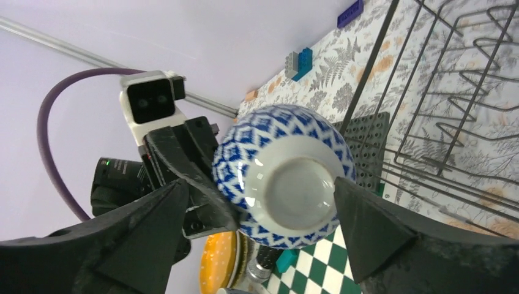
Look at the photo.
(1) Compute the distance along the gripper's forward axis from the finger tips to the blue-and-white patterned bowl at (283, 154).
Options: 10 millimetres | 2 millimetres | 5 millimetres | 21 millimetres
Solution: 21 millimetres
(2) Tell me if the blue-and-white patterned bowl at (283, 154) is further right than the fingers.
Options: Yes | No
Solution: Yes
